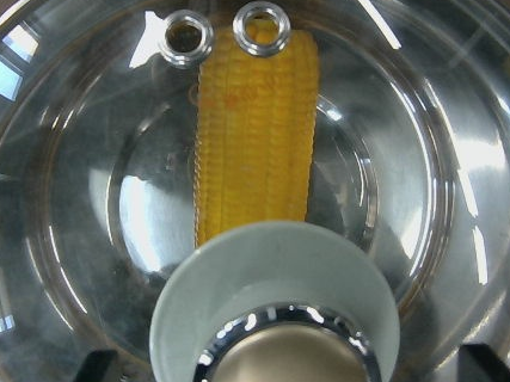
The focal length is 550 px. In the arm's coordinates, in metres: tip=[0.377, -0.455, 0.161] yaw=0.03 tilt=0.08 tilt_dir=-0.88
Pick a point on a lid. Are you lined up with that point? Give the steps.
Lid: pixel (44, 222)
Going straight down, the gripper lands at: (284, 357)
Error right in the image ~ -0.091 m
Error up in the image ~ 0.020 m
Image right, in the arm's axes = (cos(yaw), sin(yaw)) = (cos(0.03), sin(0.03)) = (1.000, 0.030)
Image up, in the arm's axes = (-sin(yaw), cos(yaw)) = (-0.030, 1.000)
Move = error right * image right + error up * image up = -0.091 * (1.000, 0.030) + 0.020 * (-0.030, 1.000) = (-0.092, 0.017) m
Goal = tip + move = (0.377, -0.455) + (-0.092, 0.017) = (0.285, -0.438) m
Distance to move = sqrt((-0.092)**2 + 0.017**2) = 0.094 m
Lined up (within 0.02 m)? 0.094 >= 0.02, so no
